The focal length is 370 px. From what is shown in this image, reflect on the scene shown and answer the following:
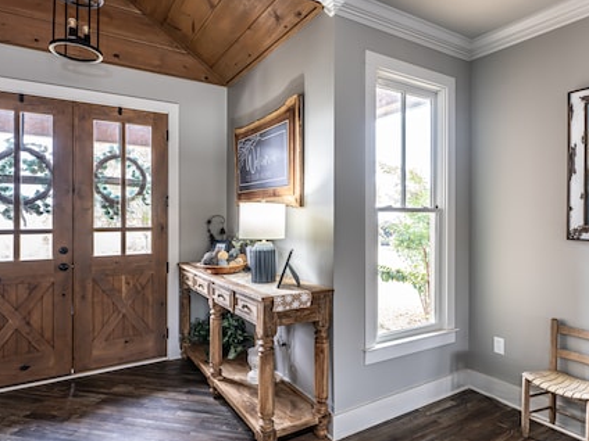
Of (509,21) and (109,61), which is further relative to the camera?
(109,61)

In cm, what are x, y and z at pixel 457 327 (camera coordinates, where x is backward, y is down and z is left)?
(-288, 84, -128)

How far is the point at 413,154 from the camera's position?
2.73 metres

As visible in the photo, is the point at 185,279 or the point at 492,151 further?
the point at 185,279

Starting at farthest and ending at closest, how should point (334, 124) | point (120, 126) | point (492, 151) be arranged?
point (120, 126)
point (492, 151)
point (334, 124)

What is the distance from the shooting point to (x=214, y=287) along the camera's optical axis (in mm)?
2648

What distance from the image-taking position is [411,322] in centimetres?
271

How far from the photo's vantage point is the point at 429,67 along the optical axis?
2.73 metres

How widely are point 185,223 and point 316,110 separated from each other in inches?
73.0

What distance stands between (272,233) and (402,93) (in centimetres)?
137

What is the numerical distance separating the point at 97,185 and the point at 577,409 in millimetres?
3898

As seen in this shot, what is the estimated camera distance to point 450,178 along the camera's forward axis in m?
2.84

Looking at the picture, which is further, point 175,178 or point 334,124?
point 175,178

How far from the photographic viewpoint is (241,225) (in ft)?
8.25

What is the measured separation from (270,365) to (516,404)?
6.12ft

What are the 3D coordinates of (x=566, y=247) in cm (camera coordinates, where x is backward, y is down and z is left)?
(-238, 18, -177)

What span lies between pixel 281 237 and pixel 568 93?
2.09m

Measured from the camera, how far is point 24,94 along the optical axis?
2983 mm

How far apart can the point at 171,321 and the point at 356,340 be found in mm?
1957

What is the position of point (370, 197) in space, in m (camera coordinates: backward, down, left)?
(-2.41, -0.15, -0.50)

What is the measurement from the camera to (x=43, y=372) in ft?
10.00

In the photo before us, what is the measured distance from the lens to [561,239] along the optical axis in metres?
2.40

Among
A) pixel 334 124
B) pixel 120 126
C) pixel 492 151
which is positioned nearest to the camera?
pixel 334 124
